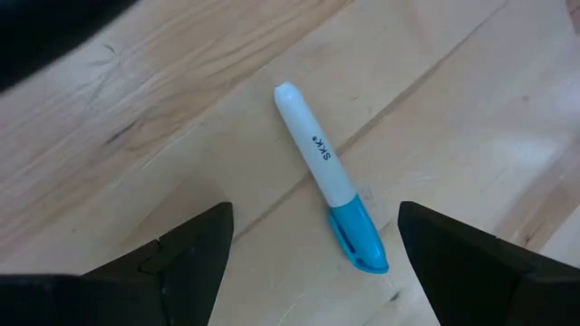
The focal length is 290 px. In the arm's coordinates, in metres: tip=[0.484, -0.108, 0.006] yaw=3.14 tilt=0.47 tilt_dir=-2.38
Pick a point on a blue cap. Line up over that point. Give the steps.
Blue cap: at (361, 235)
Spot straight below the gripper: (305, 210)
Error right in the picture ~ 0.020 m
Error up in the picture ~ -0.010 m
Picture right, in the arm's axes = (cos(yaw), sin(yaw)) = (cos(3.14), sin(3.14)) = (-1.000, 0.002)
Picture up, in the arm's axes = (-sin(yaw), cos(yaw)) = (-0.002, -1.000)
Move = error right * picture right + error up * picture up = 0.020 * (-1.000, 0.002) + (-0.010) * (-0.002, -1.000) = (-0.020, 0.010) m
New position = tip + move = (0.484, -0.108) + (-0.020, 0.010) = (0.464, -0.098) m
Distance to move = sqrt((-0.020)**2 + 0.010**2) = 0.022 m
Lined up already (within 0.02 m)? 0.022 >= 0.02, so no
